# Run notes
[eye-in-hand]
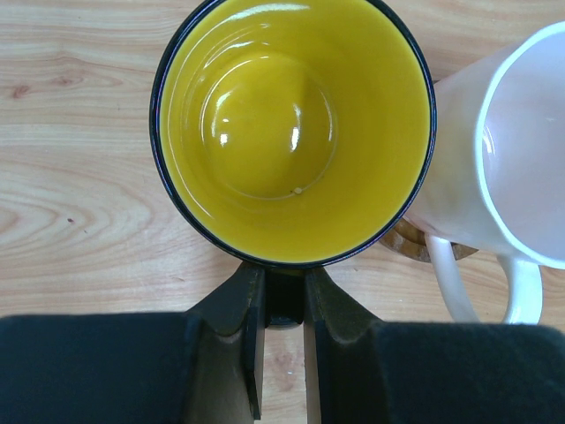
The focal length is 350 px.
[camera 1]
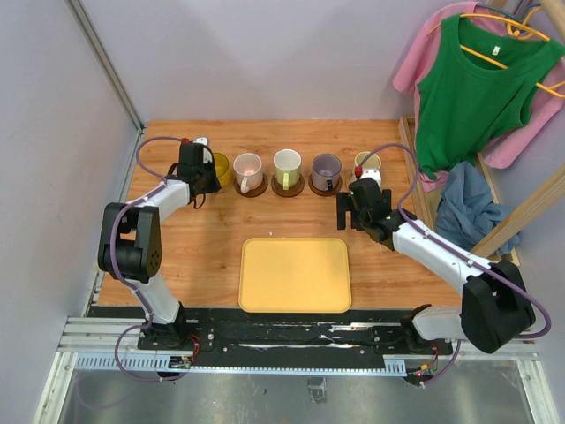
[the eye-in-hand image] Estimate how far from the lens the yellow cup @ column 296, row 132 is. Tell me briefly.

Close to 14.2 cm.

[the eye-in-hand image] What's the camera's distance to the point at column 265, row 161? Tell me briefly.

14.2 cm, roughly.

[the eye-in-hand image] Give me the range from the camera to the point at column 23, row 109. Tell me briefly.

The point at column 23, row 109 sits about 17.4 cm away.

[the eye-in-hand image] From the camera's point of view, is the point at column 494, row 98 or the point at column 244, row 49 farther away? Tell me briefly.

the point at column 494, row 98

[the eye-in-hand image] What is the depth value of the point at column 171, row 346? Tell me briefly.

3.2 cm or so.

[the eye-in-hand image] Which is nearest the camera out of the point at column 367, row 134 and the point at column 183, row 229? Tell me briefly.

The point at column 367, row 134, by the look of it.

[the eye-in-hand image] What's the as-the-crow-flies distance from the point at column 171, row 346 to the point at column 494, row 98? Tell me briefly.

Roughly 21.0 cm in a straight line.

